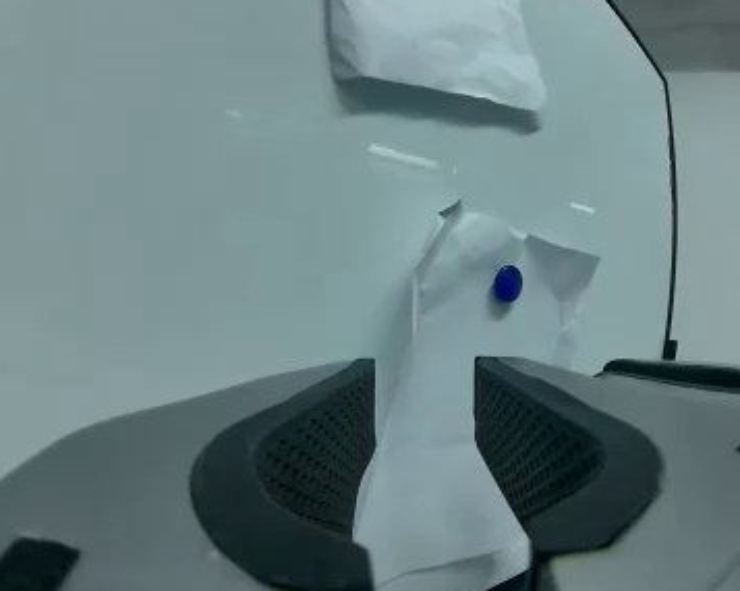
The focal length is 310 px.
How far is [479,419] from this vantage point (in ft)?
0.379

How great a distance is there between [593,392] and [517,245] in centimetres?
18.4

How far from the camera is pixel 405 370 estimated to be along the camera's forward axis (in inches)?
8.30

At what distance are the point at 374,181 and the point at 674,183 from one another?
64.4 centimetres

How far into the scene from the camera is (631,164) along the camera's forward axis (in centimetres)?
32.3

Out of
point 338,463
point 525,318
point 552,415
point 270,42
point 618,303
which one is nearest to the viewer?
point 552,415

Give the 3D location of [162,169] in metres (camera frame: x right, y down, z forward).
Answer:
(-0.108, -0.057, 0.141)

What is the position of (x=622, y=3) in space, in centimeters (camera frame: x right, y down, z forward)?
(164.2, -184.5, 102.8)

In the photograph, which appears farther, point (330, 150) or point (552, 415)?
point (330, 150)

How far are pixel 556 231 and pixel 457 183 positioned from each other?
128mm

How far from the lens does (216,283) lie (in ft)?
0.527

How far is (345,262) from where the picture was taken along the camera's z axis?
186 millimetres

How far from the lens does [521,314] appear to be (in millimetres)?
248

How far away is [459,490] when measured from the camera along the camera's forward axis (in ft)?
0.806

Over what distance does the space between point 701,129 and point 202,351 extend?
1972 mm

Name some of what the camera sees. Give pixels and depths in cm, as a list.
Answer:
- small sheet (454, 320): 22.1 cm

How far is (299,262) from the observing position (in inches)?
6.92

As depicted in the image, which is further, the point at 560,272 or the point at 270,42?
the point at 560,272
